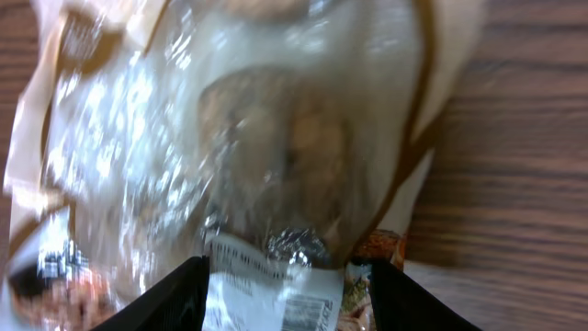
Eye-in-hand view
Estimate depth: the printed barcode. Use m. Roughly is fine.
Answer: About 0.10 m.
